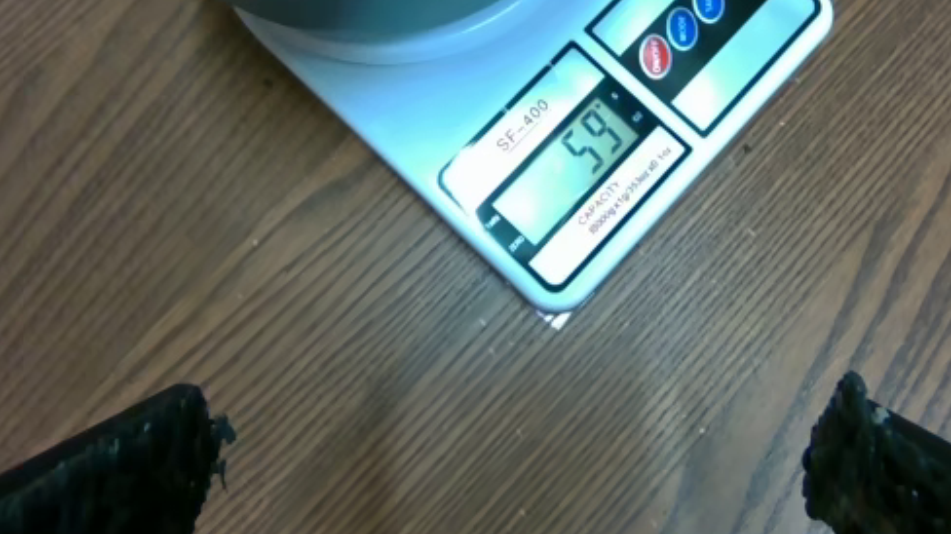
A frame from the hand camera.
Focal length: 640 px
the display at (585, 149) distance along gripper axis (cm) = 12.6
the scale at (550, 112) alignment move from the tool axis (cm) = 0.9 to the right, 0.4 up
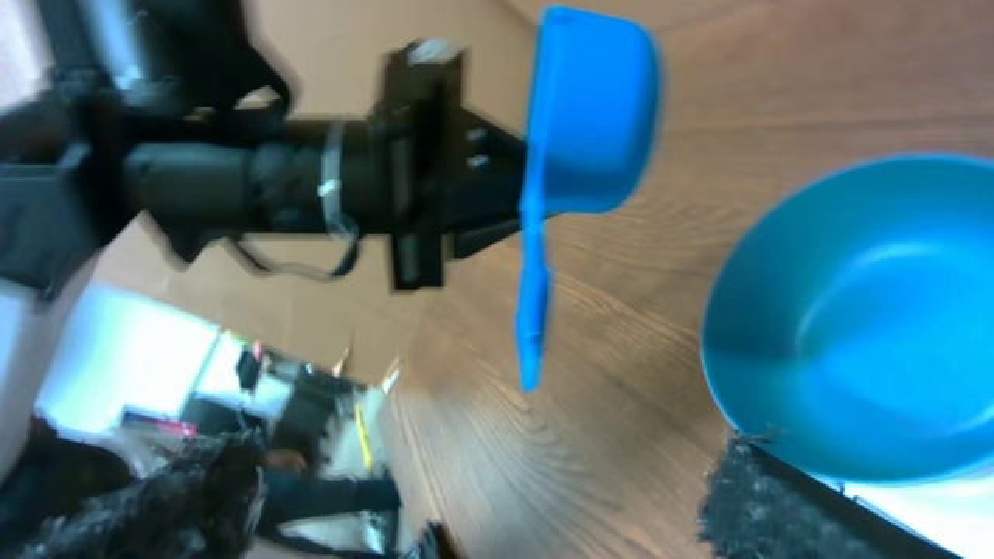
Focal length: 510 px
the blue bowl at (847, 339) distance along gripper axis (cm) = 18.8
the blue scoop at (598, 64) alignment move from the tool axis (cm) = 3.8 to the right, 6.6 up
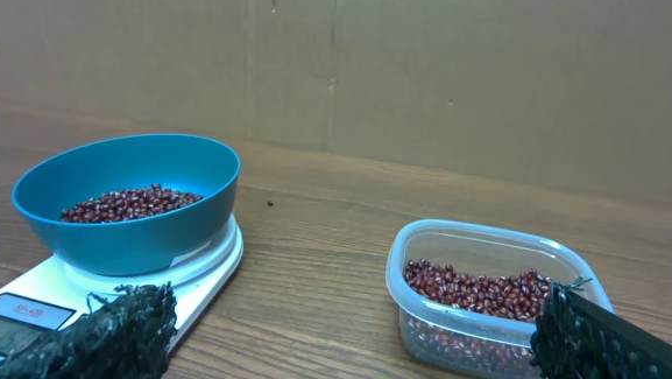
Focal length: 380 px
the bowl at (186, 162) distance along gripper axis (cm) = 29.3
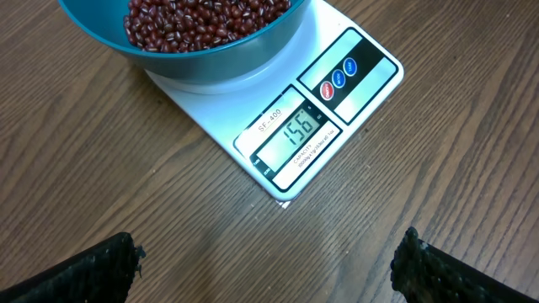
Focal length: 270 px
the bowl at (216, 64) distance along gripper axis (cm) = 9.0
